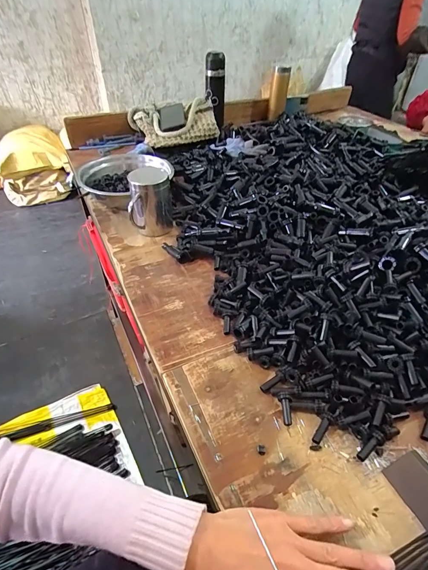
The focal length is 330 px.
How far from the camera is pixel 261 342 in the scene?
46.9cm

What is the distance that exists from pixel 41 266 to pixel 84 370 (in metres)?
0.741

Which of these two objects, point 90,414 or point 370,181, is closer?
point 370,181

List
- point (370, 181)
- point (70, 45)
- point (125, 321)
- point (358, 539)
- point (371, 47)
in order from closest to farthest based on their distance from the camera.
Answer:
point (358, 539), point (370, 181), point (125, 321), point (371, 47), point (70, 45)

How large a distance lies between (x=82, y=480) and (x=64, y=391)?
3.277 ft

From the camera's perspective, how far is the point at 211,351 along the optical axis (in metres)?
0.484

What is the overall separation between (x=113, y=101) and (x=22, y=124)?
0.617 m

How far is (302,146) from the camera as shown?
0.840m

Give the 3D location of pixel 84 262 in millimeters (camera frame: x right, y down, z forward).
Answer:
(-655, -115, 1683)

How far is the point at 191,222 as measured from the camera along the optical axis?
705 millimetres

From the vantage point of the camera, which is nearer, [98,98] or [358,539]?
[358,539]

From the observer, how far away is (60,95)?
7.859ft

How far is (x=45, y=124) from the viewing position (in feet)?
7.730

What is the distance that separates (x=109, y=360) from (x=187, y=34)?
2.307 m

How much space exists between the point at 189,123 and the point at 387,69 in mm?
1436

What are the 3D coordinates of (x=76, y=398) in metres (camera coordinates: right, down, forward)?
(-0.491, 0.409, 1.190)

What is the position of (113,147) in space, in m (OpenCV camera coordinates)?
(-0.312, -0.431, 1.039)

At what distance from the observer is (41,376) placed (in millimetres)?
1265

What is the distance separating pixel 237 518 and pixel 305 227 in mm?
457

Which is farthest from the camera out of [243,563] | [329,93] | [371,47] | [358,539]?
[371,47]

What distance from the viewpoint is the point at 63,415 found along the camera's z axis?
1.152 m

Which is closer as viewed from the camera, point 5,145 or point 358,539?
point 358,539

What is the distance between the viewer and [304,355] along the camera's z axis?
0.451m
